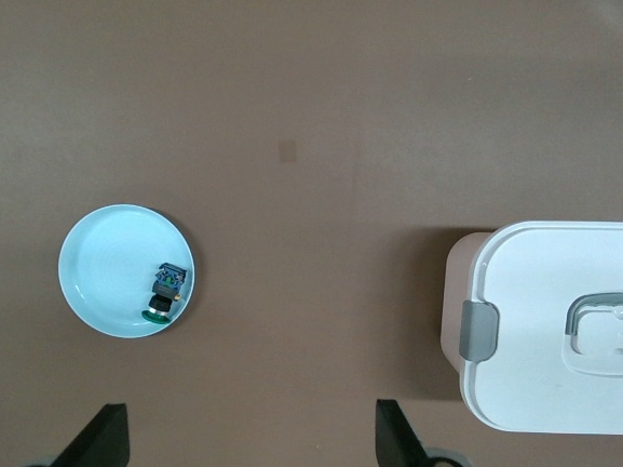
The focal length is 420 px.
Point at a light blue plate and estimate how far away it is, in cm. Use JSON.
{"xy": [112, 253], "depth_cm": 57.7}
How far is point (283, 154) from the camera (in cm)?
57.0
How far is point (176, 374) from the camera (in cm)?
60.4
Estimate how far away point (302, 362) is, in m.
0.605
